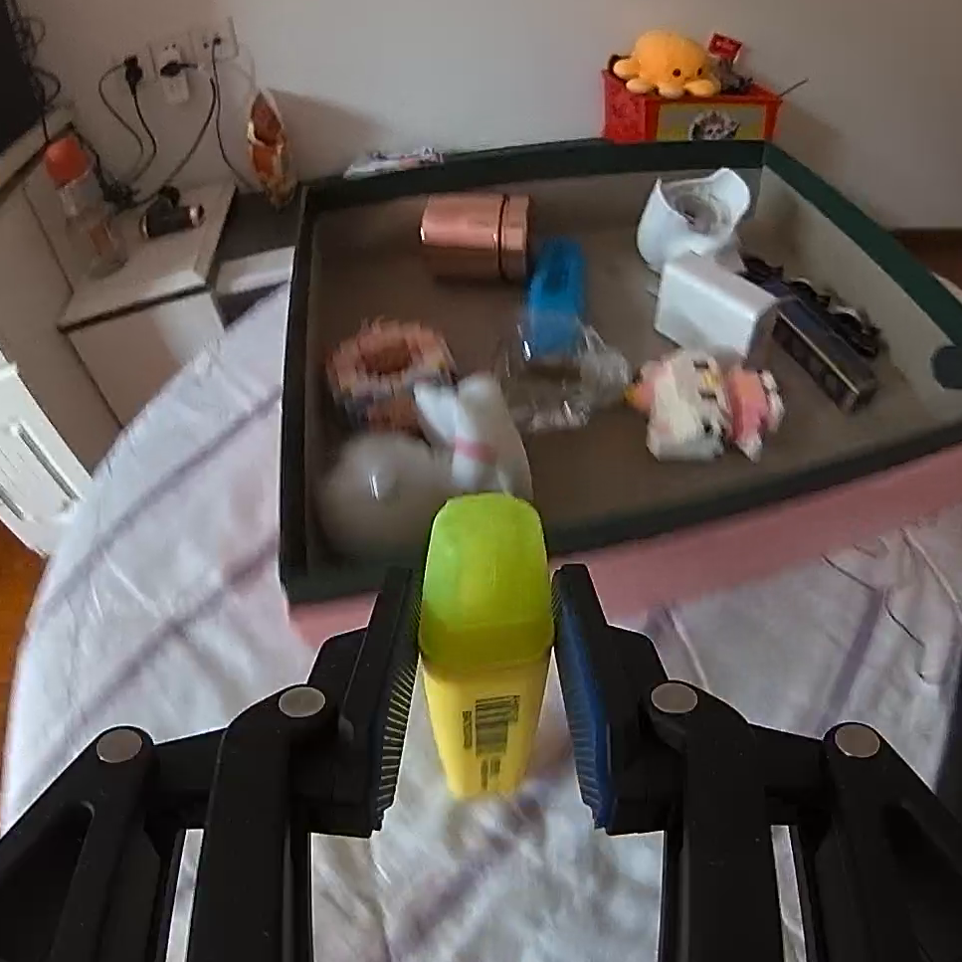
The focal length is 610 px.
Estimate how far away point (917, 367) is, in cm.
23.8
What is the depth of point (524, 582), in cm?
10.5
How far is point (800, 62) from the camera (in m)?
1.151
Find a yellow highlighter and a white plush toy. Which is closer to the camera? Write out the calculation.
Yellow highlighter: pixel (485, 627), depth: about 10.1 cm
White plush toy: pixel (470, 421), depth: about 18.5 cm
Depths: 10.1 < 18.5
Closer: yellow highlighter
